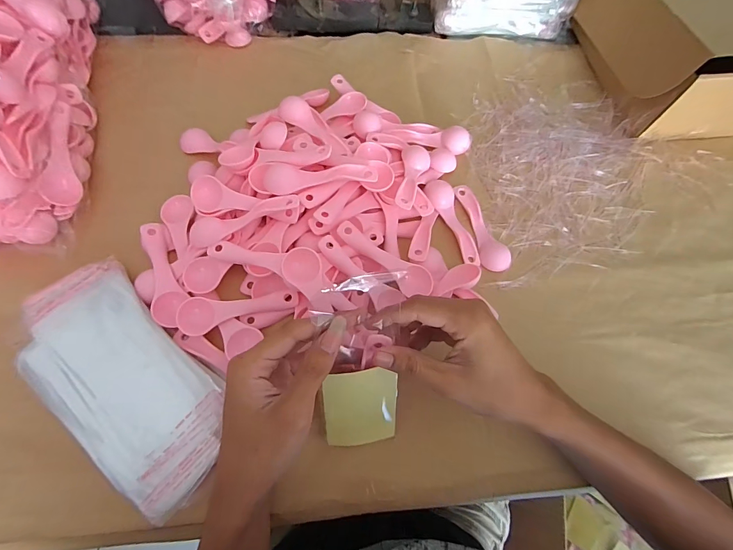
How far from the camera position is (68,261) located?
14.54 inches

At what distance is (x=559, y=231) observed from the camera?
409 millimetres

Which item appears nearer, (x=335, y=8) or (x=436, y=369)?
(x=436, y=369)

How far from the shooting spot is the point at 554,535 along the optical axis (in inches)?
24.24

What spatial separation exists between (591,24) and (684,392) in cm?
51.6

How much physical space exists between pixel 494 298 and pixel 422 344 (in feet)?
0.379

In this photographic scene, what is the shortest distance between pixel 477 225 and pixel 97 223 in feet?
1.384

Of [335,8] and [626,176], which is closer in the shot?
[626,176]

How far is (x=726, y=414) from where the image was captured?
0.343 m

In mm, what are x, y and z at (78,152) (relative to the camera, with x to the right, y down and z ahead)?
(-320, -136, 406)

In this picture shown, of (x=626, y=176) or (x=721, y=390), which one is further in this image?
(x=626, y=176)

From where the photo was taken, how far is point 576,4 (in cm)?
54.1

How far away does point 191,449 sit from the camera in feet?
0.950

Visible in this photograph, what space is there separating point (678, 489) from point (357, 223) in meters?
0.356

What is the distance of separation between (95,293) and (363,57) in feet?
1.487

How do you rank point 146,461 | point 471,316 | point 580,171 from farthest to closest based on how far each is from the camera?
point 580,171, point 146,461, point 471,316

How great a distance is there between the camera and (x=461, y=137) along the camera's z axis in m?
0.444

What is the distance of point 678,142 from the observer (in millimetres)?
488

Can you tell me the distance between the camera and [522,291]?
0.380 metres

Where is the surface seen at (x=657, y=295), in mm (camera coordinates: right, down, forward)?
(316, 22, 380)

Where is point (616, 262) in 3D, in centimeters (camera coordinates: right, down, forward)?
(28.1, -1.4, 39.6)

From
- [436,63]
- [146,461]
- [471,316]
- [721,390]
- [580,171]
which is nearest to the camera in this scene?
[471,316]

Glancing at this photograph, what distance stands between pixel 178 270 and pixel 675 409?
1.692 feet
